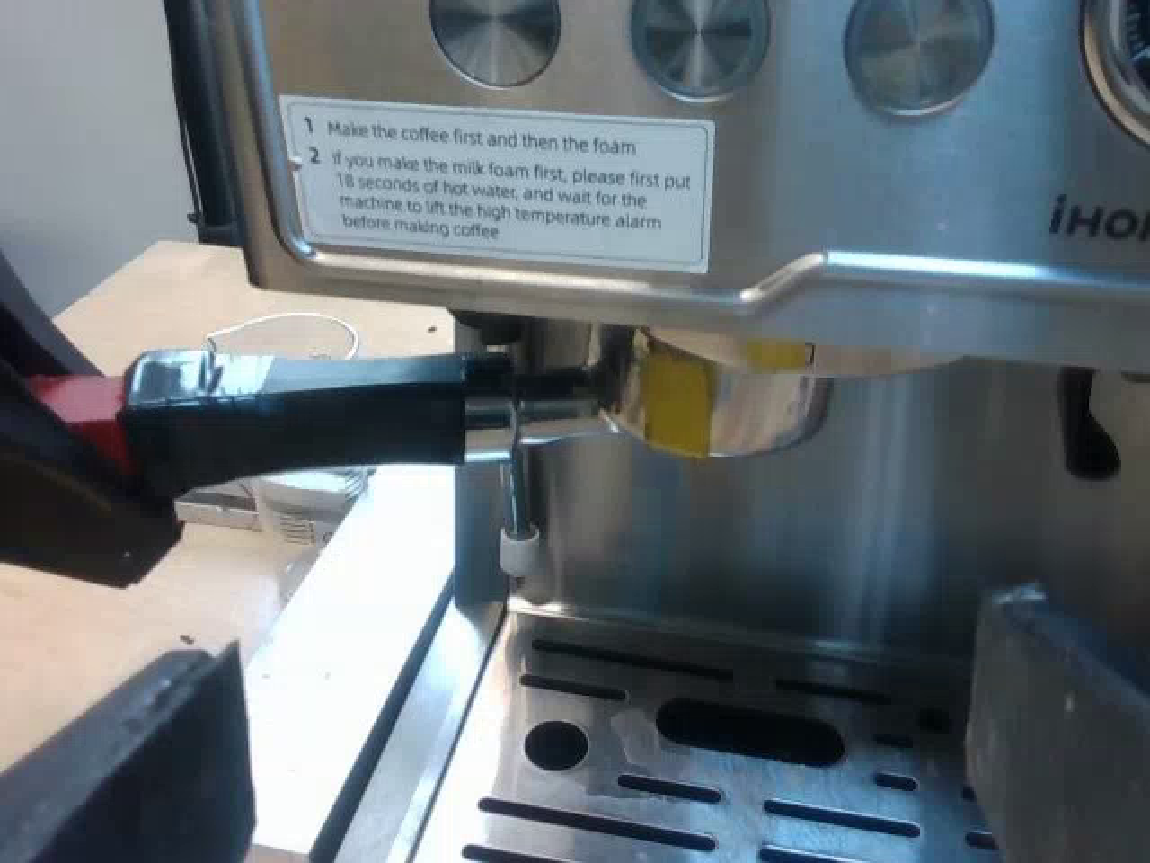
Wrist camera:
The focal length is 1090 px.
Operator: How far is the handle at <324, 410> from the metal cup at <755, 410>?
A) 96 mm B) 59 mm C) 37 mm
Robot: A)
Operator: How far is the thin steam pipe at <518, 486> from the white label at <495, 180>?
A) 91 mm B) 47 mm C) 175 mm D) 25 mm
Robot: C)
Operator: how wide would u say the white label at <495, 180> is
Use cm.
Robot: 2.5 cm
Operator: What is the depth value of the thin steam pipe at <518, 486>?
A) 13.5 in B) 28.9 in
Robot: A)
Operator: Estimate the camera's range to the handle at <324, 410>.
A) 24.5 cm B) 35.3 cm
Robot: A)
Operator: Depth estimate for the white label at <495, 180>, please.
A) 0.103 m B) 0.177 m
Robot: B)
